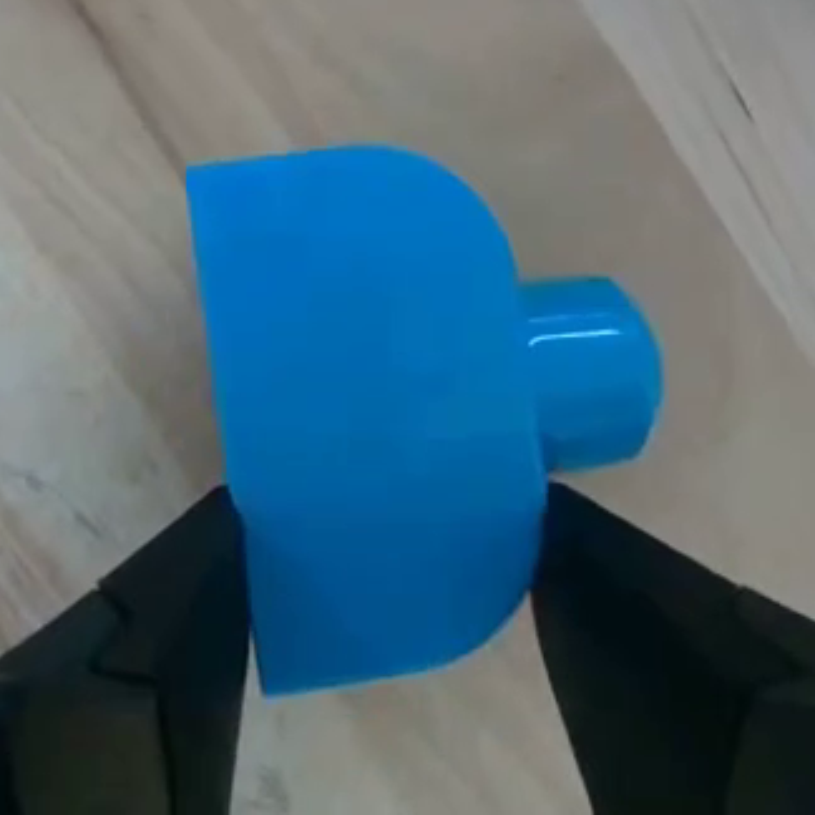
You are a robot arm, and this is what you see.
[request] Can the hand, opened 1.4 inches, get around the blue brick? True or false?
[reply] False.
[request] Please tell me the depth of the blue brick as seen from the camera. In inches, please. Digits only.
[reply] 3.7
